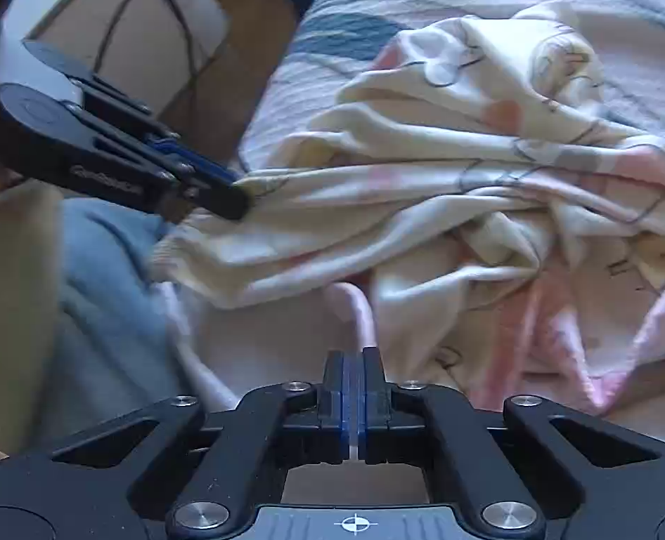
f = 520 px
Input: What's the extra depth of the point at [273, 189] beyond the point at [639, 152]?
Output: approximately 56 millimeters
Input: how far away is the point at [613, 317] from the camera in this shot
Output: approximately 204 millimeters
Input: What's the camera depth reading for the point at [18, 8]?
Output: approximately 560 millimeters
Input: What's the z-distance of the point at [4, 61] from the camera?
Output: approximately 177 millimeters
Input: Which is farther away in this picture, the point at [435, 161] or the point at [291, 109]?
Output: the point at [291, 109]
